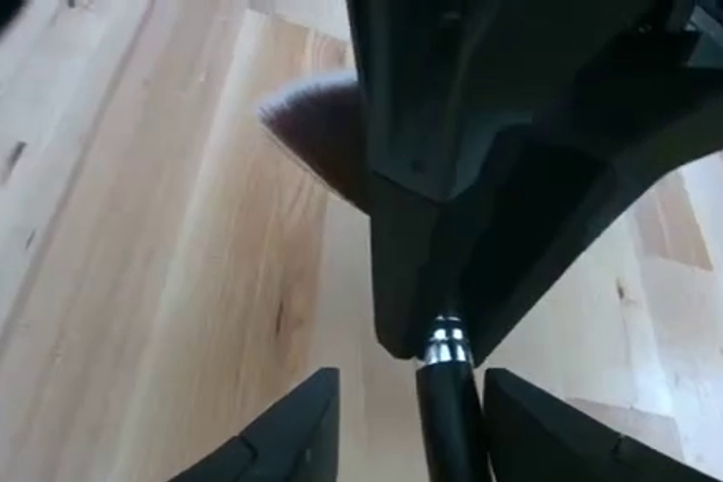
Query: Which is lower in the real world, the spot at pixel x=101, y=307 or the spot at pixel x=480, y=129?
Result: The spot at pixel x=101, y=307.
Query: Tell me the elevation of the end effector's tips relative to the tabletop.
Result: Approx. 1.9 inches.
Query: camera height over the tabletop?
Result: Approx. 5.7 inches.
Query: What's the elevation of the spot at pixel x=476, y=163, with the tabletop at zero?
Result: Approx. 3.2 inches.
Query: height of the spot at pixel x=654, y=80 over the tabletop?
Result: Approx. 3.8 inches.
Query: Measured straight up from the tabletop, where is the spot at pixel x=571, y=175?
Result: Approx. 3.1 inches.
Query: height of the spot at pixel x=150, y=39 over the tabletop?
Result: Approx. 0.0 inches.
